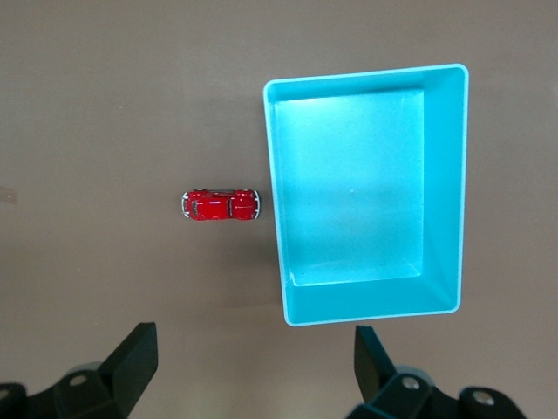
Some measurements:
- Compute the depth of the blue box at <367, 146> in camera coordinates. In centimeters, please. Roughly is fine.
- Roughly 51 cm
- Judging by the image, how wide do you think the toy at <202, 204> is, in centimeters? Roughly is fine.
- Roughly 4 cm
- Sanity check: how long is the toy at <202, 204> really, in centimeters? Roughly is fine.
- Roughly 12 cm
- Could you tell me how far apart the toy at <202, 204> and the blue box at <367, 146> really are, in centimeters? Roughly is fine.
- Roughly 26 cm
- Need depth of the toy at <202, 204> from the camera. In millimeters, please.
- Roughly 487 mm
